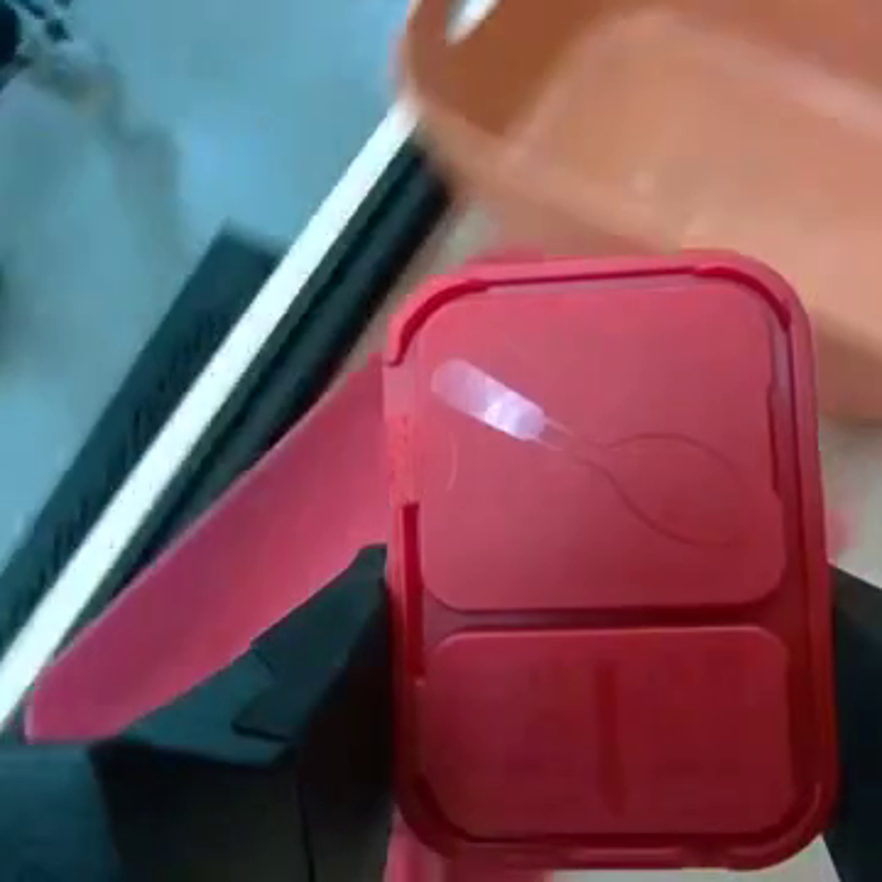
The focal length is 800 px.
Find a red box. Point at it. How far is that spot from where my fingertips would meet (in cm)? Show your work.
Where the fingertips would meet: at (585, 587), depth ~ 11.0 cm
Red box: at (608, 552), depth ~ 8.8 cm
Ahead = object depth - fingertip depth = 8.8 - 11.0 = -2.2 cm
Right of the fingertips ~ 0.1 cm
Down from the fingertips ~ -0.8 cm
Total distance = sqrt(ahead**2 + right**2 + down**2) = sqrt((-2.2)**2 + 0.1**2 + (-0.8)**2) = 2.3 cm
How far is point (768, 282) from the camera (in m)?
0.088
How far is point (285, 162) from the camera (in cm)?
120.5
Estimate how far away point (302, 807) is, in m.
0.062
